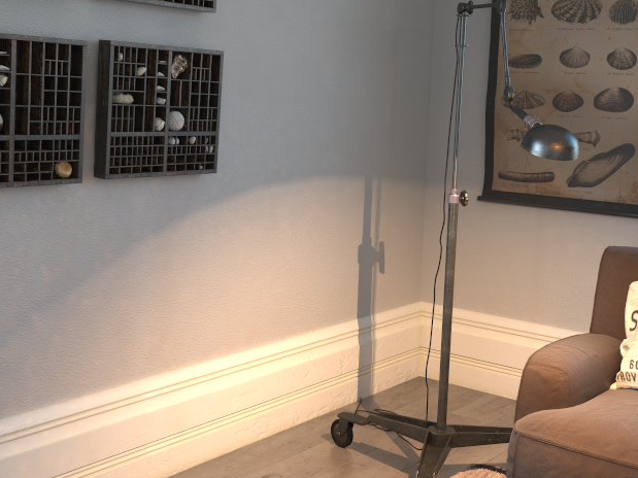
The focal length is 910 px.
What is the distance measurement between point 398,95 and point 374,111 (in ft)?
0.62

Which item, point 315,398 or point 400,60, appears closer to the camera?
point 315,398

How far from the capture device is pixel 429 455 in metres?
3.00

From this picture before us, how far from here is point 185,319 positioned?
3.19 metres

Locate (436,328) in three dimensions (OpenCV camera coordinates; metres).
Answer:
(0.55, 0.42, 4.30)

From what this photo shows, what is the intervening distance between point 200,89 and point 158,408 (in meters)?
1.07

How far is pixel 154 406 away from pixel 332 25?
1.62m

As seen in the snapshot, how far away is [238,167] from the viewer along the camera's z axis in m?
3.31

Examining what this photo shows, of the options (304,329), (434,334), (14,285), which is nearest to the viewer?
(14,285)

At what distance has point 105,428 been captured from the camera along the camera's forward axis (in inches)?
115

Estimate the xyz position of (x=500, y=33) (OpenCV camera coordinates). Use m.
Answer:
(0.79, -0.90, 3.93)

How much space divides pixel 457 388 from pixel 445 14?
1.72 metres

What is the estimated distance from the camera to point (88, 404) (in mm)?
2894

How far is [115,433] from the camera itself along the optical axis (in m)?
2.96

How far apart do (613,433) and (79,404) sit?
5.23ft

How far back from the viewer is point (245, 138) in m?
3.32

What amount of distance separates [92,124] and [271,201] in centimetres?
87

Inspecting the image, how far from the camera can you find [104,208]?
287 cm

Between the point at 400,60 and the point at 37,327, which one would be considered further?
the point at 400,60

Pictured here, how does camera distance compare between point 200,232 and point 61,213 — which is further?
point 200,232

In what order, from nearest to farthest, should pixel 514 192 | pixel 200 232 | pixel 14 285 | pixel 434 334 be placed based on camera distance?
pixel 14 285 → pixel 200 232 → pixel 514 192 → pixel 434 334

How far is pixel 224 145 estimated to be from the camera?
10.6ft

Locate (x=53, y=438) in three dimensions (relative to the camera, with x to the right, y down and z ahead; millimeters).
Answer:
(-794, 596, 2794)
